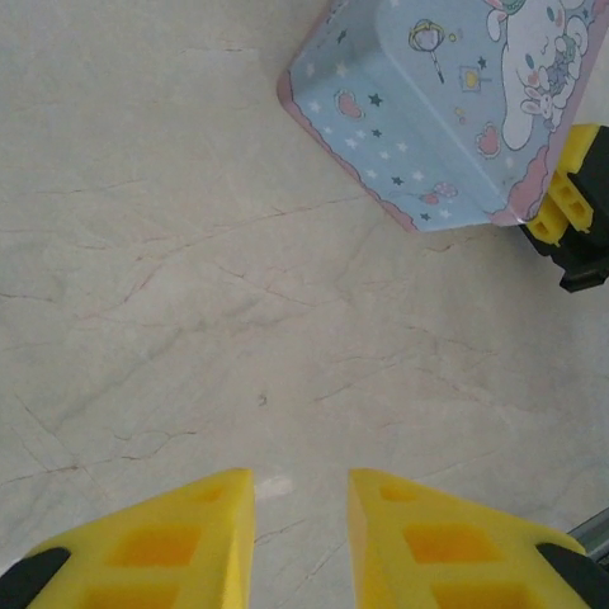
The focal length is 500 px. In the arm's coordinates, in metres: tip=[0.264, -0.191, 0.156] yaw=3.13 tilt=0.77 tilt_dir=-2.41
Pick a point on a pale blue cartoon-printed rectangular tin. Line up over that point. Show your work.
Pale blue cartoon-printed rectangular tin: pixel (440, 100)
Where the gripper would land: (106, 403)
Gap right in the picture ≈ 0.115 m
Gap up in the picture ≈ 0.125 m
Picture right, in the arm's axes = (cos(yaw), sin(yaw)) = (cos(3.13), sin(3.13)) = (-1.000, 0.012)
Picture up, in the arm's axes = (-sin(yaw), cos(yaw)) = (-0.012, -1.000)
Move = gap right × picture right + gap up × picture up = 0.115 × (-1.000, 0.012) + 0.125 × (-0.012, -1.000) = (-0.117, -0.124) m
Goal = tip + move = (0.264, -0.191) + (-0.117, -0.124) = (0.147, -0.315) m
Length of the move = √((-0.117)² + (-0.124)²) = 0.170 m
Lined up already (within 0.02 m)? 0.170 ≥ 0.02, so no
